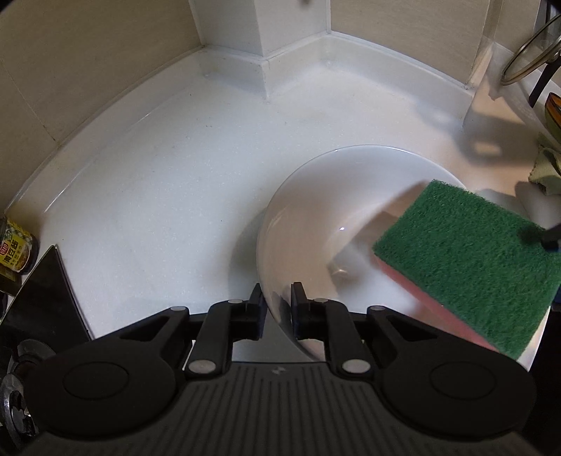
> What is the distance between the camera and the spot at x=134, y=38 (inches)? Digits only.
9.9
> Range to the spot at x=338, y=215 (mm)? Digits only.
202
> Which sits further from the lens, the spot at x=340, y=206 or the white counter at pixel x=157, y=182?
white counter at pixel x=157, y=182
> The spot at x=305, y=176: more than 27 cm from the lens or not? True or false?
False.
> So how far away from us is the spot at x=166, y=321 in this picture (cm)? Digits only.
8.5
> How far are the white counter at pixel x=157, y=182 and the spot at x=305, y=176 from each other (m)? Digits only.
0.190
